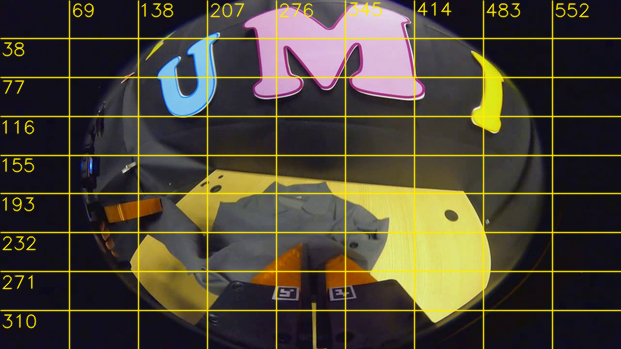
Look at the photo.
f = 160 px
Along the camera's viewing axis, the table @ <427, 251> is 24.2 centimeters out.
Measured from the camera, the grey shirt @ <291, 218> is 37.3 centimeters away.
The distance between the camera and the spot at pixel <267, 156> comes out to 47.4 centimeters.
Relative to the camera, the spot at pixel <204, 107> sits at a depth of 33.9 centimeters.
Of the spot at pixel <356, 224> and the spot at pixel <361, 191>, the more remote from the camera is the spot at pixel <361, 191>.
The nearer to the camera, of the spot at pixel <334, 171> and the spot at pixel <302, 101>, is the spot at pixel <302, 101>.
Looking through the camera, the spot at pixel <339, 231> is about 31.0 centimeters away.
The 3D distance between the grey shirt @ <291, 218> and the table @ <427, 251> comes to 34.8 centimeters.
